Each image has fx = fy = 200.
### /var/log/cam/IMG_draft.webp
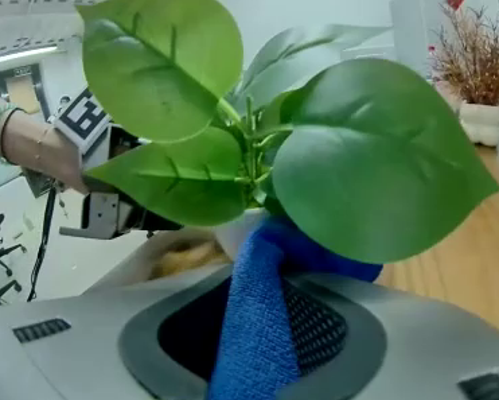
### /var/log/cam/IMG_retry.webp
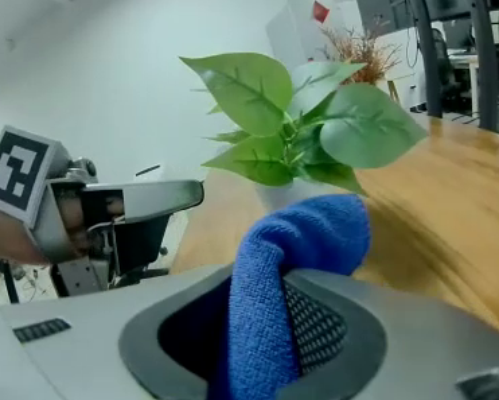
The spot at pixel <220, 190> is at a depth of 17 inches.
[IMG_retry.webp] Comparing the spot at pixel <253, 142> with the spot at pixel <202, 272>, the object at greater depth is the spot at pixel <253, 142>.
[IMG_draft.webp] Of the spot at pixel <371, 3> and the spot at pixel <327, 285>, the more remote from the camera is the spot at pixel <371, 3>.
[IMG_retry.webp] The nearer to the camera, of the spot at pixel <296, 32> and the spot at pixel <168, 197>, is the spot at pixel <168, 197>.
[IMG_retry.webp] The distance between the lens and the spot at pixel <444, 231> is 6 inches.
